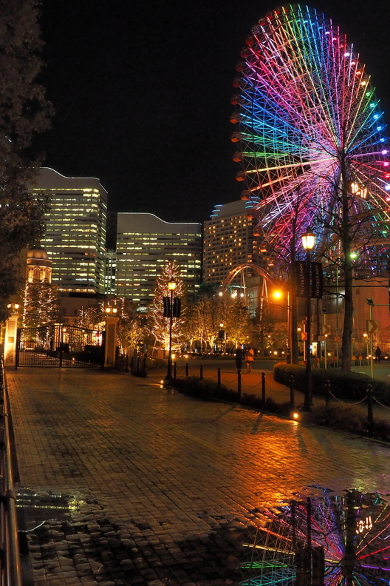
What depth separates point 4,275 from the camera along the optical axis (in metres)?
13.9

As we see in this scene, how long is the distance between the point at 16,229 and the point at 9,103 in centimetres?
192

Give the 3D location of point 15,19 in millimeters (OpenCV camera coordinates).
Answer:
(-2606, -3955, 7614)

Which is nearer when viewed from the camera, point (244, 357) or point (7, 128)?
point (7, 128)

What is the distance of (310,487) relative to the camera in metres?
7.65

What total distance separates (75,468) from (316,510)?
3.81 meters

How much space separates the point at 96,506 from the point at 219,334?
50.0m

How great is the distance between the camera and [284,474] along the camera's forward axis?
27.6 feet

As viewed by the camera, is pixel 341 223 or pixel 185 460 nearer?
pixel 185 460

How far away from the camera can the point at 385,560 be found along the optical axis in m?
5.22

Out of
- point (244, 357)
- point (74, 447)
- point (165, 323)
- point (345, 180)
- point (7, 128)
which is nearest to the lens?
point (7, 128)

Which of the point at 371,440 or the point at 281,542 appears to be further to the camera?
the point at 371,440

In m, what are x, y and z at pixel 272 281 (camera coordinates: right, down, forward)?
(6.06, -0.90, 41.95)

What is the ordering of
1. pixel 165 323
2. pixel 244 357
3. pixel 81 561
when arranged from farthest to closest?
pixel 165 323 → pixel 244 357 → pixel 81 561

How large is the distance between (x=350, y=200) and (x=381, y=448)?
43.5ft

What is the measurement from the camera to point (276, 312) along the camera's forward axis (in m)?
80.3

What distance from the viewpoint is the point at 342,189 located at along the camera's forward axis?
21.6 metres

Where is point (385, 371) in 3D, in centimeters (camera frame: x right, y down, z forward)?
(1205, 492, 3433)

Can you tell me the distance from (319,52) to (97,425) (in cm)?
2374

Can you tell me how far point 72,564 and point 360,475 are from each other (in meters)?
5.10

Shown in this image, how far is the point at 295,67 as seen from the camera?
1123 inches

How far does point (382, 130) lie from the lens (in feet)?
96.4

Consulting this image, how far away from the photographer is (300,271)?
53.6 ft
